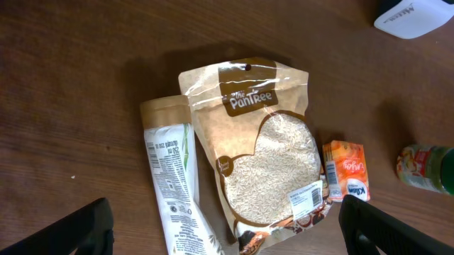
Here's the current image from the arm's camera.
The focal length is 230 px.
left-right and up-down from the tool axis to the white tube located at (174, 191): Left 2.0 inches, down 3.1 inches.
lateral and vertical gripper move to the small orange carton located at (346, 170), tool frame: Right 6.0 inches, down 4.1 inches.
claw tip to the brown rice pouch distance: 7.3 inches.
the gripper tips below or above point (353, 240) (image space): Above.
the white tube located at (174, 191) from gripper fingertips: 5.4 inches.
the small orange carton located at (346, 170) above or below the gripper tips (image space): Above.
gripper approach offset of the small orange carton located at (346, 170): 6.7 inches.
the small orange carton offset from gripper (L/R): Right 6.0 inches.
